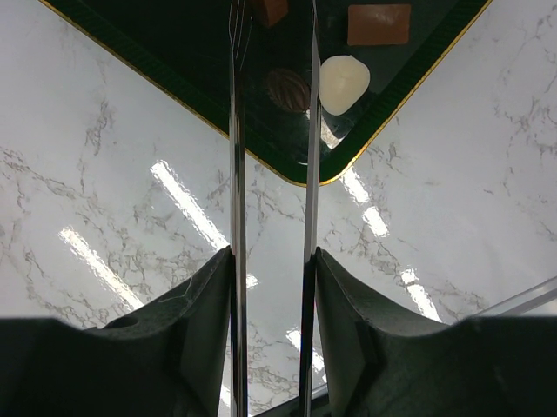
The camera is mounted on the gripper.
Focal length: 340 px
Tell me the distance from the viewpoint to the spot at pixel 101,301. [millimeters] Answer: 288 mm
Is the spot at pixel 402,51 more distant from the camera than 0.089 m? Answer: Yes
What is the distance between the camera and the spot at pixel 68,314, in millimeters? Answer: 292 mm
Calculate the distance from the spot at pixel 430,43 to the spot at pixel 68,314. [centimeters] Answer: 34.8 cm
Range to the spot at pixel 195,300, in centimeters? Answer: 8.9 cm
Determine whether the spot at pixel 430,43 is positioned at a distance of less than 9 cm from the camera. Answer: No
